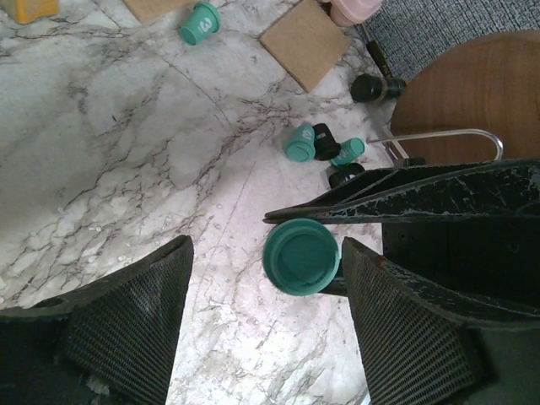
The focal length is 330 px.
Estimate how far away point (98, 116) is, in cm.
31.4
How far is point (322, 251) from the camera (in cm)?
15.9
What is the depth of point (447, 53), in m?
0.40
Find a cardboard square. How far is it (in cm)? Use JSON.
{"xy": [305, 41], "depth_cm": 47.9}
